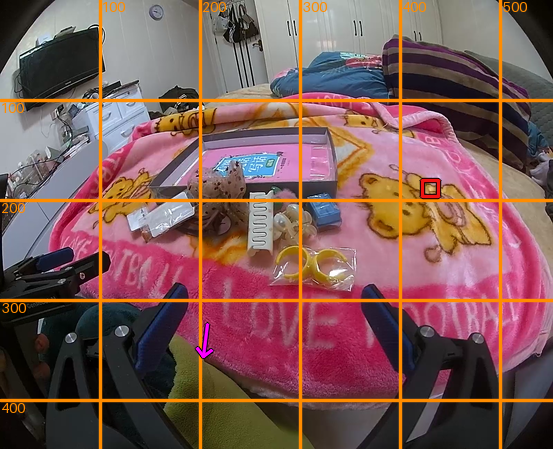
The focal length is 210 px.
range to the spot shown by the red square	28.4 centimeters
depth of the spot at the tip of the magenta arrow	18.4 centimeters
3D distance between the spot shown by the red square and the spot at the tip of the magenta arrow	40.5 centimeters
